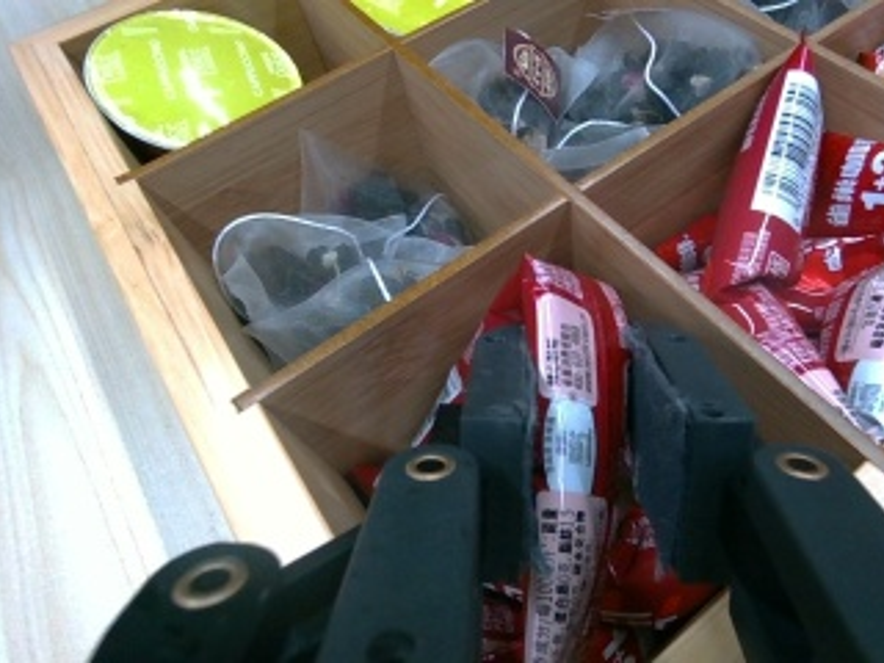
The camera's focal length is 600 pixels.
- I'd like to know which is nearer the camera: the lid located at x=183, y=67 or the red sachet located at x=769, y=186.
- The red sachet
